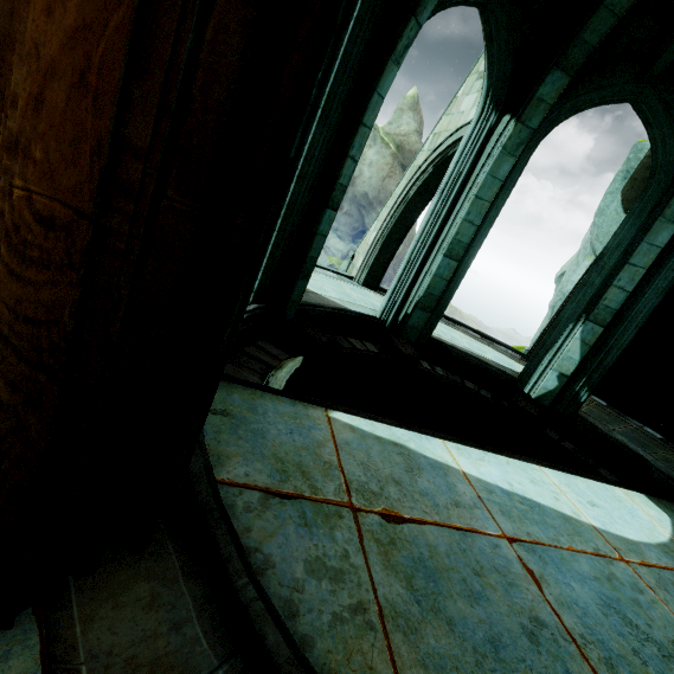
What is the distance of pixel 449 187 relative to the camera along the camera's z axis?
7.64 m

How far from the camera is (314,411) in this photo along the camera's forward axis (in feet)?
13.7

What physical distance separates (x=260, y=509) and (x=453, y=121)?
9544mm

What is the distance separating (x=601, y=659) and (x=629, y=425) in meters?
8.56

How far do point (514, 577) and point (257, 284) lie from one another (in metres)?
4.78

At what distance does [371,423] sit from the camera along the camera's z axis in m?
4.49

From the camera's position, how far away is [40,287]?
1.01 meters

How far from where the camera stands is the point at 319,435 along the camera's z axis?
12.6 ft

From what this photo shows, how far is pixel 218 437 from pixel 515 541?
2.91 metres

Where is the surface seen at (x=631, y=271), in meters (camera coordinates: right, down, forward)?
(5.55, -1.24, 7.40)

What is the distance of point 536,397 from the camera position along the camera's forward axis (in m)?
8.40

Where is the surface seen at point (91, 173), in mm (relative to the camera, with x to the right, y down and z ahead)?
(-620, -413, 923)

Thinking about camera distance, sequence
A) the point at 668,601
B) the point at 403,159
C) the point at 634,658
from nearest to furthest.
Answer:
the point at 634,658, the point at 668,601, the point at 403,159

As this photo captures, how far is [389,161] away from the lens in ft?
162

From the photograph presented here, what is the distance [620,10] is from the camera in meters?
5.84

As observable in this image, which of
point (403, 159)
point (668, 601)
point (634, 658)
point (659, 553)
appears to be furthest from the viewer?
point (403, 159)

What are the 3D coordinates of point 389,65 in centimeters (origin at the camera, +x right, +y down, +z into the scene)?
(70, -368, 512)

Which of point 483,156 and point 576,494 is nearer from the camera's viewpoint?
point 576,494

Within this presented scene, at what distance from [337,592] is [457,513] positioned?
66.8 inches

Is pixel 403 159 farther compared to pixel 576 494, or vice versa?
pixel 403 159

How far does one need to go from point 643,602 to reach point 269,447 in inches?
147

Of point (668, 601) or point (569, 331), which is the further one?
point (569, 331)

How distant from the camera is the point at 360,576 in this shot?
2584mm
